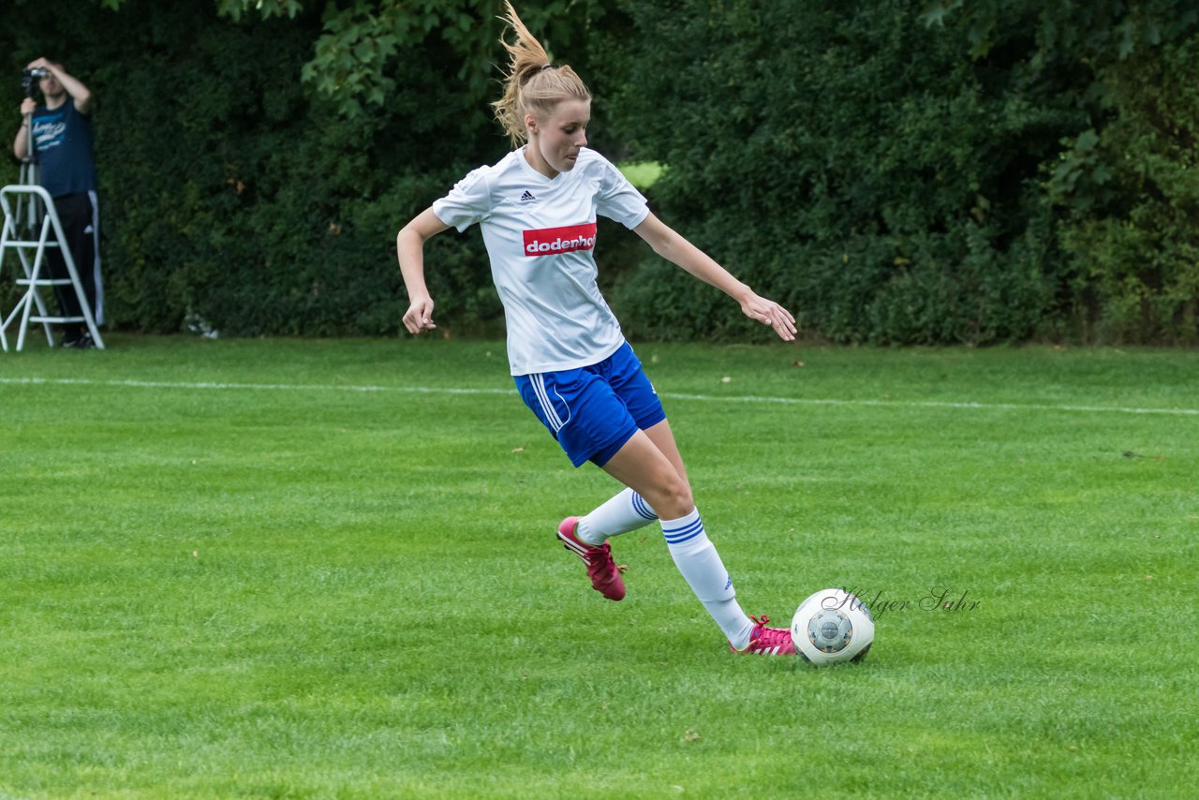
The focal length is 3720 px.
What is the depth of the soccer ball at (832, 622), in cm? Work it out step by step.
Edge pixels: (790, 626), (874, 626)
Physical size: about 26.1 cm
Size in pixels = 874 - 790 = 84 px
Distance = focal length * physical size / size in pixels = 3720 * 26.1 / 84 = 1155.9 cm
